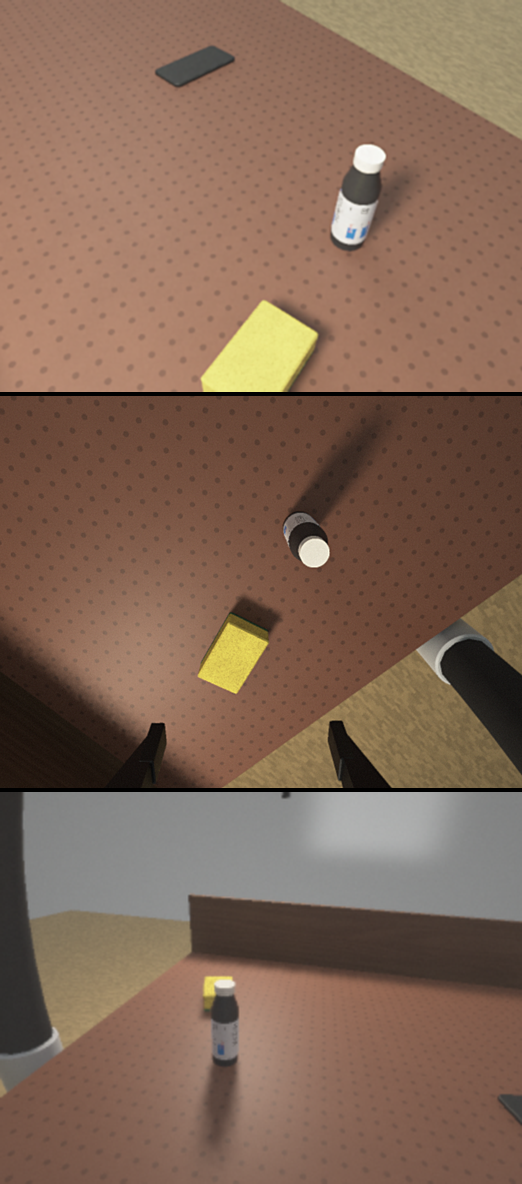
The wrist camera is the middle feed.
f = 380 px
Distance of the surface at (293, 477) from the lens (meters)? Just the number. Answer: 0.488
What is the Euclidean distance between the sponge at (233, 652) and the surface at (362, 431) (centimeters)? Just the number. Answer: 33.7
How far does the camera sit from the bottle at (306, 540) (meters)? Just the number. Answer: 0.382
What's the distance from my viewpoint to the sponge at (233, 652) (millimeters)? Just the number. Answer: 533
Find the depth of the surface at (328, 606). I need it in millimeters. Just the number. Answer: 553
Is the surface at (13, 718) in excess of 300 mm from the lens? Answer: yes
